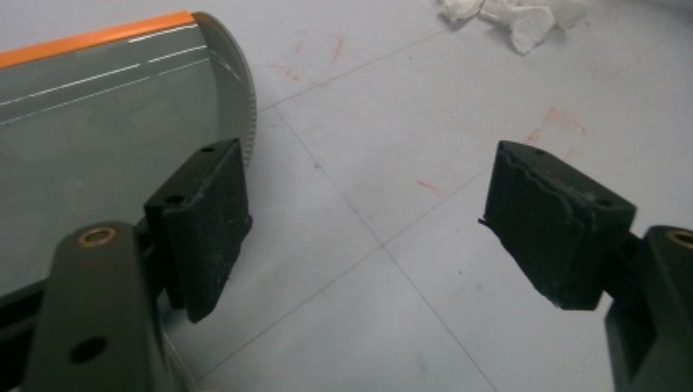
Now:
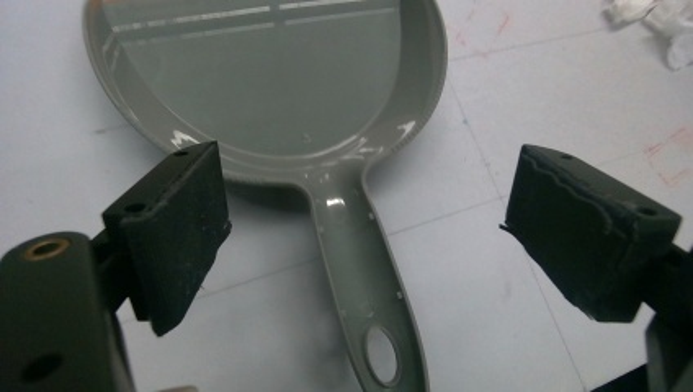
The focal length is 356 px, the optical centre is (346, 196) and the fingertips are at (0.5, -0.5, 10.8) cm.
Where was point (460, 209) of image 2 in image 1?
[333, 279]
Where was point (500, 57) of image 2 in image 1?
[343, 83]
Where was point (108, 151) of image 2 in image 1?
out of view
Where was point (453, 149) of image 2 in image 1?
[309, 203]
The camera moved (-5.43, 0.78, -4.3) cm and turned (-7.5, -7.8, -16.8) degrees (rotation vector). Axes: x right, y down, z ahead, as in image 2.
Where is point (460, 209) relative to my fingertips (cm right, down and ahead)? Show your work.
Same point in image 1: (333, 279)
Lens distortion: small
Without the rotation = (333, 279) rotated by (7.5, 7.8, 16.8) degrees = (364, 232)
Disparity in x = 364 - 460 = -96 px
Pixels from centre = 364 - 346 = 18 px
Depth = (focal length * move right - pixels from centre * move ahead) / disparity = (356 * (-5.43) - 18 * (-4.3)) / (-96) = (-1933.08 - (-77.4)) / (-96) = -1855.68 / (-96) = 19.3 cm
Right of the camera = (x - centre x) * depth / focal length = (460 - 346) * 19.3 / 356 = 6.2 cm
Down from the camera = (y - centre y) * depth / focal length = (209 - 196) * 19.3 / 356 = 0.7 cm
From the fingertips = (right, down, depth) - fingertips = (6.2, 0.7, 19.3) - (0.5, -0.5, 10.8) = (5.7, 1.2, 8.5) cm
Between the fingers? no
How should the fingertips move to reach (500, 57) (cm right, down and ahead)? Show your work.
Same point in image 1: (343, 83)
Lens distortion: small
Without the rotation = (343, 83) rotated by (7.5, 7.8, 16.8) degrees = (435, 39)
Disparity in x = 435 - 500 = -65 px
Pixels from centre = 435 - 346 = 89 px
Depth = (focal length * move right - pixels from centre * move ahead) / disparity = (356 * (-5.43) - 89 * (-4.3)) / (-65) = (-1933.08 - (-382.7)) / (-65) = -1550.38 / (-65) = 23.9 cm
Right of the camera = (x - centre x) * depth / focal length = (500 - 346) * 23.9 / 356 = 10.3 cm
Down from the camera = (y - centre y) * depth / focal length = (57 - 196) * 23.9 / 356 = -9.3 cm
From the fingertips = (right, down, depth) - fingertips = (10.3, -9.3, 23.9) - (0.5, -0.5, 10.8) = (9.8, -8.8, 13.1) cm
Between the fingers? no
